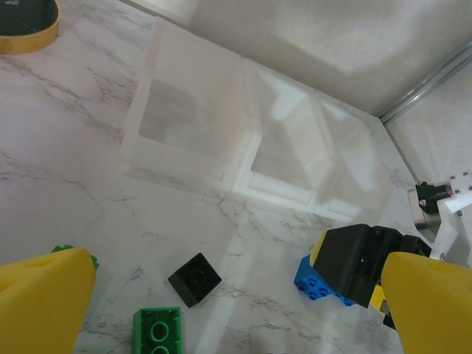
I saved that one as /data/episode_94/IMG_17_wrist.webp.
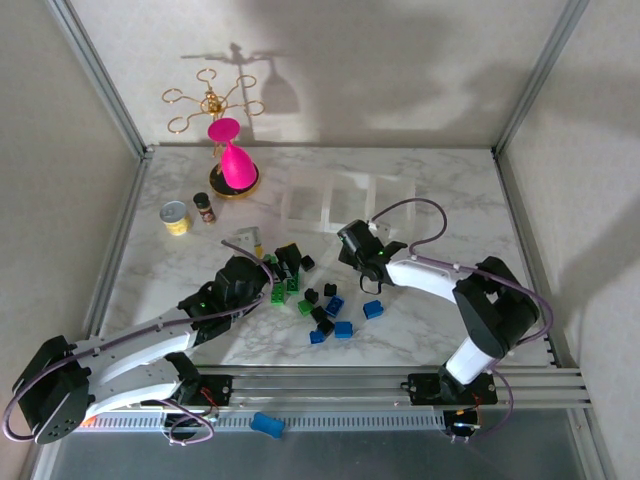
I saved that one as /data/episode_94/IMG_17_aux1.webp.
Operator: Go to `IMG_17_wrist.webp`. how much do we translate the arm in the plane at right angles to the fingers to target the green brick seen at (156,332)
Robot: left by 6.0 cm, down by 13.1 cm
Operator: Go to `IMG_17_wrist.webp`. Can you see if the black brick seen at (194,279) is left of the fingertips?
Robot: yes
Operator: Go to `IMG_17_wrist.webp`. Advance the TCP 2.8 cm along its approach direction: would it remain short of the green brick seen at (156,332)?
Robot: yes
